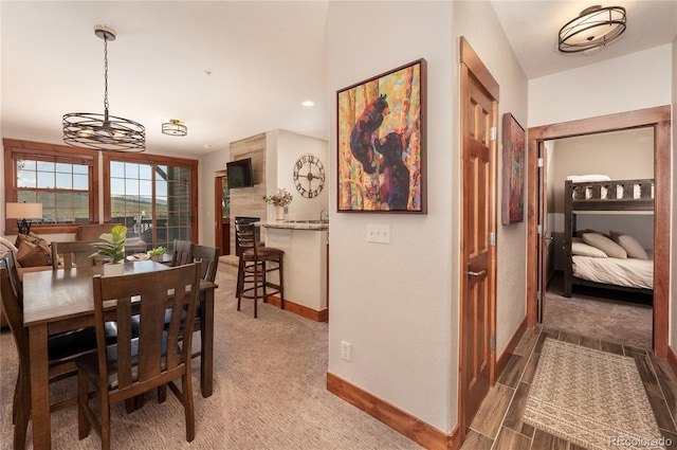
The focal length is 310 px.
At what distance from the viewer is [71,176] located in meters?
5.92

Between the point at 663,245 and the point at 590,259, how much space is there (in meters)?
1.84

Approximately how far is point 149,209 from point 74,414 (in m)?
5.98

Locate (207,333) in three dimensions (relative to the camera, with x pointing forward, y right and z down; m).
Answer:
(2.05, -0.87, 0.72)

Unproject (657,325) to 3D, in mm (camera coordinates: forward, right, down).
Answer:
(2607, 2706, 853)

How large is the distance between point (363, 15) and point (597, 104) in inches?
95.3

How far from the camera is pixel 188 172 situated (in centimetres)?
756

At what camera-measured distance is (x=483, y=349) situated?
6.73 ft

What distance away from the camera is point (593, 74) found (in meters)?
2.83

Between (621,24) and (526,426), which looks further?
(621,24)

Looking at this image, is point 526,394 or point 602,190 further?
point 602,190

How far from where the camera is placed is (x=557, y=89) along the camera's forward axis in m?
3.01

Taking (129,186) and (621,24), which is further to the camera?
(129,186)

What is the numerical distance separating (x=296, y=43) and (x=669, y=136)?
316cm

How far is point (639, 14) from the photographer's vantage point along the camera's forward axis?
213 cm

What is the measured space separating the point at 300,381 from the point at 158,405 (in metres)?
0.91

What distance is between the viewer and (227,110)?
4.33m

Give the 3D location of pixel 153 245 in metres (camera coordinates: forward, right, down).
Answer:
(7.07, -4.24, 0.46)

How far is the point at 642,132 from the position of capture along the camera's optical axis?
4.92 m

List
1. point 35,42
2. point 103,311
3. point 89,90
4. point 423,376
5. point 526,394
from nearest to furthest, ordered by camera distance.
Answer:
point 103,311
point 423,376
point 526,394
point 35,42
point 89,90

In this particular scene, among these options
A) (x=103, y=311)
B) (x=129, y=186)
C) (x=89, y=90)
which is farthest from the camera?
(x=129, y=186)

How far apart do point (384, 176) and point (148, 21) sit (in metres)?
2.17

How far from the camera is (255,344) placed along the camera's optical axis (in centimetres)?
284
